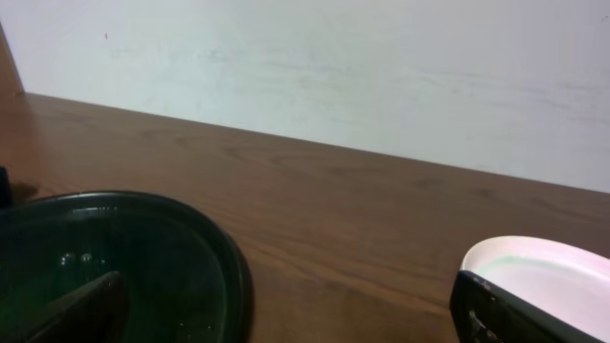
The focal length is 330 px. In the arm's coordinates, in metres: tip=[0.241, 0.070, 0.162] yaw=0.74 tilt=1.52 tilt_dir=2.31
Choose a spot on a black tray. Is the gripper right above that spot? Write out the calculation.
Black tray: at (216, 252)
Spot straight below the gripper: below the picture
Gap right in the picture ≈ -0.071 m
Gap up in the picture ≈ 0.200 m
Picture right, in the arm's axes = (cos(yaw), sin(yaw)) = (cos(0.74), sin(0.74)) = (0.738, 0.674)
Picture up, in the arm's axes = (-sin(yaw), cos(yaw)) = (-0.674, 0.738)
Move = gap right * picture right + gap up * picture up = -0.071 * (0.738, 0.674) + 0.200 * (-0.674, 0.738) = (-0.187, 0.100) m
New position = tip + move = (0.241, 0.070) + (-0.187, 0.100) = (0.054, 0.170) m
Length of the move = sqrt((-0.187)^2 + 0.100^2) = 0.212 m
Lined up (within 0.02 m)? 0.212 >= 0.02, so no
